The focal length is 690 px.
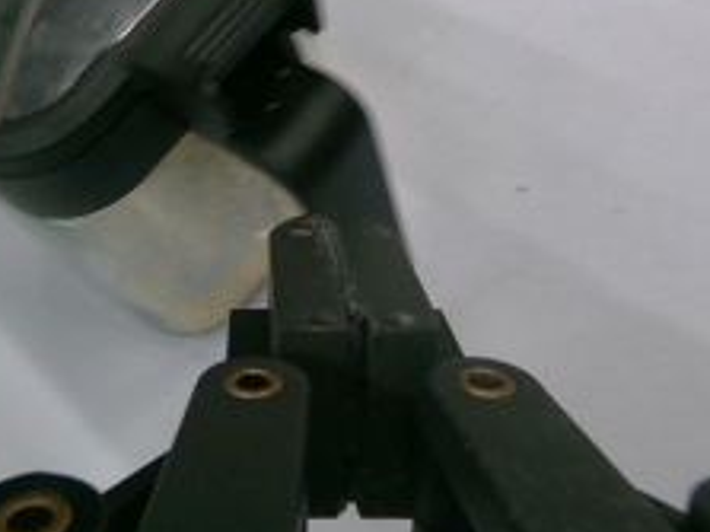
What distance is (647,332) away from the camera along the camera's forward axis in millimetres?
158

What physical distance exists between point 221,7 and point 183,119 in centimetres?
1.8

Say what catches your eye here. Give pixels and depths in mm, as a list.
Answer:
- black strap-like latch (332,151): 106 mm

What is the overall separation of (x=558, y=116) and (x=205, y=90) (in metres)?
0.117

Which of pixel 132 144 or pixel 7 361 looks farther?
pixel 7 361

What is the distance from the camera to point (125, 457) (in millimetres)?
161

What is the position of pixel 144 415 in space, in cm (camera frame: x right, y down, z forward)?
(-5.1, 3.6, 16.4)

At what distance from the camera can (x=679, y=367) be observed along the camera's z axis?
0.155 m

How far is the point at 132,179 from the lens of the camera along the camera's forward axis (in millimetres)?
108

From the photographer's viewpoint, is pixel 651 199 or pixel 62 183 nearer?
pixel 62 183

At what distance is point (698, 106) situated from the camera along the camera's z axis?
18.0 cm

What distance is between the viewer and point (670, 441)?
149mm

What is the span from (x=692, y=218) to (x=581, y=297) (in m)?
0.032

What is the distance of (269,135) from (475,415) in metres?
0.055

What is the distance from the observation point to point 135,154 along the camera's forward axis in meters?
0.105

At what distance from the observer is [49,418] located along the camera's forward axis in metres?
0.167

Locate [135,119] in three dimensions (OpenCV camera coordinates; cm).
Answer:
(-3.3, -2.2, 10.0)

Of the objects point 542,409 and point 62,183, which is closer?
point 542,409
